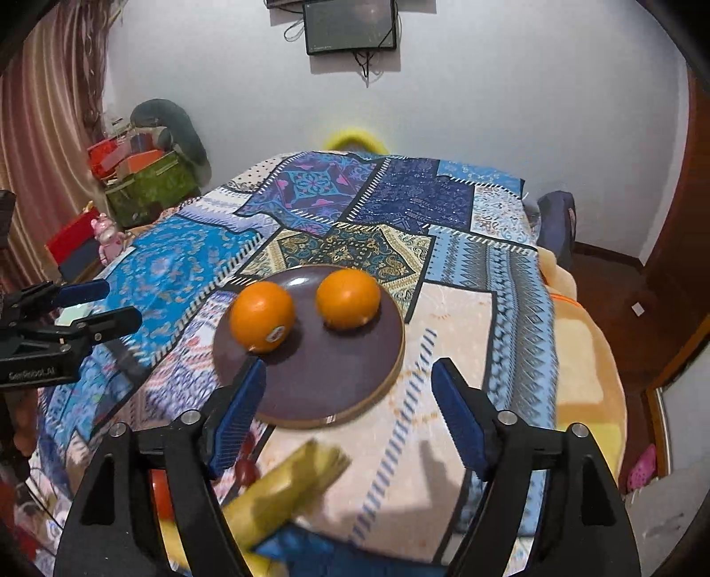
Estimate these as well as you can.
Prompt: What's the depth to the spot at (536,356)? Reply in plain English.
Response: About 239 mm from the camera.

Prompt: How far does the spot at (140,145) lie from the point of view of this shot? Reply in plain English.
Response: The spot at (140,145) sits about 1011 mm away.

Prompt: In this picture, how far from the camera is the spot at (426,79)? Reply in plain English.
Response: The depth is 905 mm.

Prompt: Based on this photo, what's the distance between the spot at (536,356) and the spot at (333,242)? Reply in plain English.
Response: Approximately 321 mm.

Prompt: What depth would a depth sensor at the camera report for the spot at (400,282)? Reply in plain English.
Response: 344 mm.

